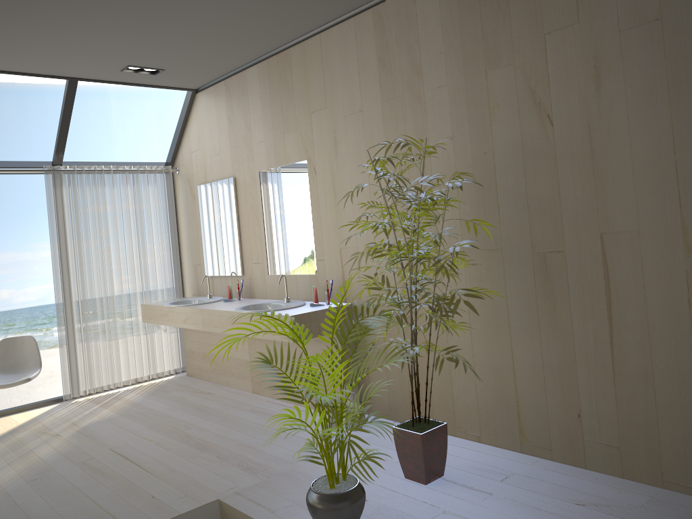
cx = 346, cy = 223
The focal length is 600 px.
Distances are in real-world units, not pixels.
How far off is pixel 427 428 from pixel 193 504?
4.02 feet

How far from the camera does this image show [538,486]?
2.83m

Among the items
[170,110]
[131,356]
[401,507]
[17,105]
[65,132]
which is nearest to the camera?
[401,507]

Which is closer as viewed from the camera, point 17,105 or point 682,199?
point 682,199

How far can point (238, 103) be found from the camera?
5.17 m

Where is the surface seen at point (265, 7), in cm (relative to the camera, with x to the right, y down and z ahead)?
(-51, -138, 381)

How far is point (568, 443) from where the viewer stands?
9.97 feet

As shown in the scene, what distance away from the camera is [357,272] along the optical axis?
4154 millimetres

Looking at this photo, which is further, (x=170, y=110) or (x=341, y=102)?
(x=170, y=110)

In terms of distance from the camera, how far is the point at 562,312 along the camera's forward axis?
302 centimetres

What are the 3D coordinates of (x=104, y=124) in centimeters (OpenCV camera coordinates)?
(-614, -253, 1519)

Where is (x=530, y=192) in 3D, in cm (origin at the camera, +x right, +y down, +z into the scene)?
(96, -16, 312)

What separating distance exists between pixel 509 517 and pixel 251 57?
3.76 metres

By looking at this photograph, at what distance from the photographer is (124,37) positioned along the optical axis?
4.12 metres

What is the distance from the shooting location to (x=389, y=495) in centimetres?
288

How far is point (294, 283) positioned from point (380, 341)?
997 mm

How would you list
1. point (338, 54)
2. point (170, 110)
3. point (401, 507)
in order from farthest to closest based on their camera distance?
point (170, 110) > point (338, 54) > point (401, 507)

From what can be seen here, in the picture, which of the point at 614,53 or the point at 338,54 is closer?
the point at 614,53

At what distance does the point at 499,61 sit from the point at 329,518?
2.39m

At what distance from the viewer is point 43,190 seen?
14499mm

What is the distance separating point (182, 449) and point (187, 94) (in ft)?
10.9

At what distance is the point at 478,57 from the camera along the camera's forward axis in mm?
3306

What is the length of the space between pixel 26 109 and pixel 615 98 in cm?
1484
